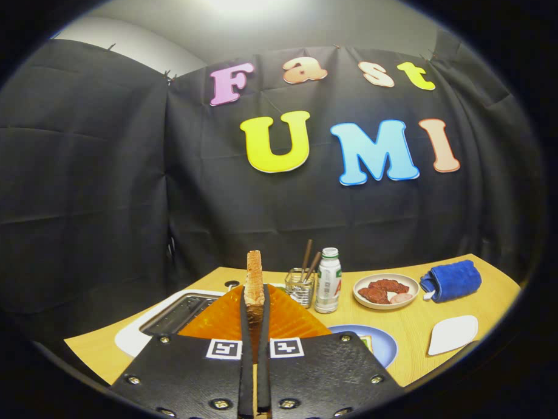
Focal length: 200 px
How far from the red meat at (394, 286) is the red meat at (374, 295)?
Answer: 88 millimeters
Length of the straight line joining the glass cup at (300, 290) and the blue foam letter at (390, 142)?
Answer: 749 millimeters
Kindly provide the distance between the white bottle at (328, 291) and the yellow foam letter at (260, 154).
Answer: 693 millimeters
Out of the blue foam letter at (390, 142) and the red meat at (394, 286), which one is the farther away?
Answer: The blue foam letter
